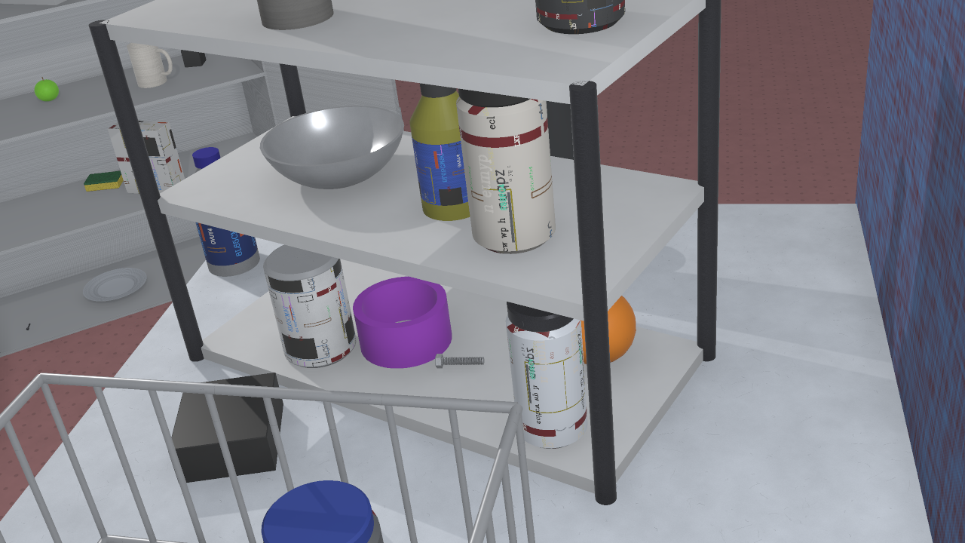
Measured from the camera, the bolt near (457,360) is 102.1cm away.
When the surface at (207,187) and the surface at (480,161) are compared by distance to the camera, the closer is the surface at (480,161).
The can near (310,306) has a depth from the camera of 100.7cm.
The camera sees the box near (237,429) at a depth of 93.6cm.
